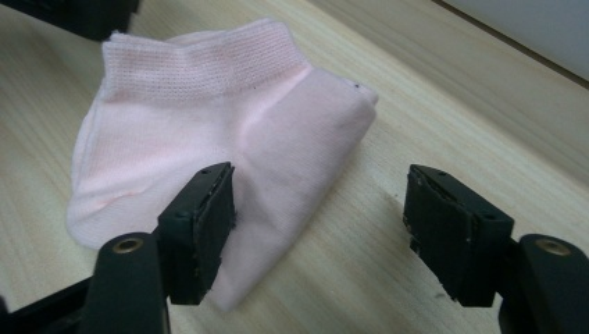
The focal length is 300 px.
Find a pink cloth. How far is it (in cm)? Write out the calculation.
Position in the image: (213, 98)
Edges: (98, 94), (319, 197)
Size in the image = sqrt((319 - 98)^2 + (197 - 94)^2) = 244 px
True size ≈ 7.6 cm
Distance from the camera = focal length * true size / size in the image = 300 * 7.6 / 244 = 9.3 cm
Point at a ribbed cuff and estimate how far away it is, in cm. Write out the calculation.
Position in the image: (164, 71)
Edges: (106, 71), (300, 53)
Size in the image = sqrt((300 - 106)^2 + (71 - 53)^2) = 195 px
True size ≈ 6.3 cm
Distance from the camera = focal length * true size / size in the image = 300 * 6.3 / 195 = 9.7 cm
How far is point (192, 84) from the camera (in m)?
0.094
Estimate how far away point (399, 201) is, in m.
0.112
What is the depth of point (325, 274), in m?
0.103
